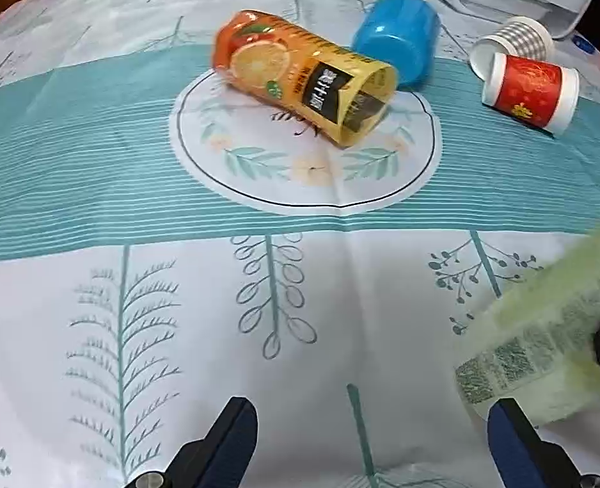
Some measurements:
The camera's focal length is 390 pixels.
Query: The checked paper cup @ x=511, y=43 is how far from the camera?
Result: 30.9 cm
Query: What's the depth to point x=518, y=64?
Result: 27.6 cm
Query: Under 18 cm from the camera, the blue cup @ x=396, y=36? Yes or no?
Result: no
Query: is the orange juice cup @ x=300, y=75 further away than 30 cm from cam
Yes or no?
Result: no
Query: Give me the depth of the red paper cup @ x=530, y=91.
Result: 27.5 cm
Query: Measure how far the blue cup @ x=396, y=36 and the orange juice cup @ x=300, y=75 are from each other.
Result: 9.9 cm
